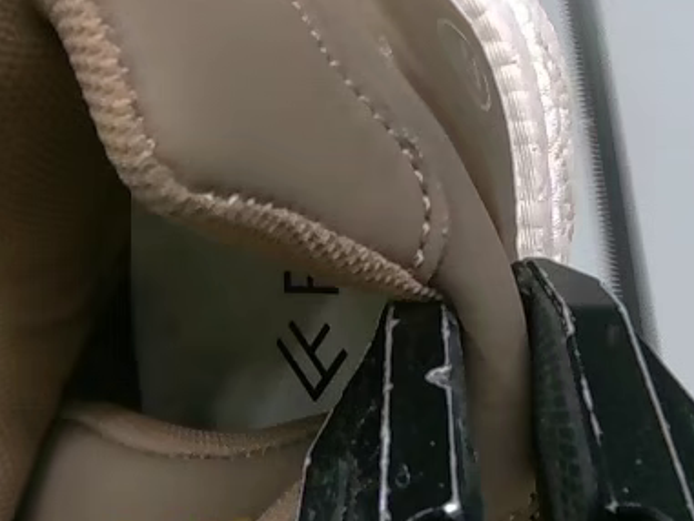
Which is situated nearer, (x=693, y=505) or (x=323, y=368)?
(x=693, y=505)

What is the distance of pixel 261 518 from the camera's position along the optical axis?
0.103 meters

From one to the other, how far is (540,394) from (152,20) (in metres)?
0.052

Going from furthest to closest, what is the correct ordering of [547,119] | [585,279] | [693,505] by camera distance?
[547,119]
[585,279]
[693,505]

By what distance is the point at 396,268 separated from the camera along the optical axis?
76 mm

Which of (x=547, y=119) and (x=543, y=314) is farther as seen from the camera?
(x=547, y=119)

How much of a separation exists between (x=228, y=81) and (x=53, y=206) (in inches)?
1.26

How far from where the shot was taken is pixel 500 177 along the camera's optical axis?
0.328 feet

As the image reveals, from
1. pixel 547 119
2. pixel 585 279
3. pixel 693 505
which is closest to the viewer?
pixel 693 505

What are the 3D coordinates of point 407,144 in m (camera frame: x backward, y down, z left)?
(-0.079, -0.013, -0.007)

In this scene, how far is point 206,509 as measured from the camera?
0.105 metres

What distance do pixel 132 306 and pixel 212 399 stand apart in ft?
0.070

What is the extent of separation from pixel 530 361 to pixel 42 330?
2.65 inches

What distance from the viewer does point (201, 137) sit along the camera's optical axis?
0.203 ft

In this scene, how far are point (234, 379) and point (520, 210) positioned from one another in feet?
0.181

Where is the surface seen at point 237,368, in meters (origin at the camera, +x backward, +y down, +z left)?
(-0.123, 0.018, 0.018)

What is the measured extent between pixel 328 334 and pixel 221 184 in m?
0.060

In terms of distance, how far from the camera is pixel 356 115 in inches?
3.02

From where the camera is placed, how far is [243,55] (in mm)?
69

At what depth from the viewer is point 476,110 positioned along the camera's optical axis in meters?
0.100

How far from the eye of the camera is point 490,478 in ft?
0.263

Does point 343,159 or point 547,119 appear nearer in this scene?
point 343,159

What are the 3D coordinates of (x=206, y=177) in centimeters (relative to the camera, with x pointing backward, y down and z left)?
(-6.1, -0.7, 1.2)
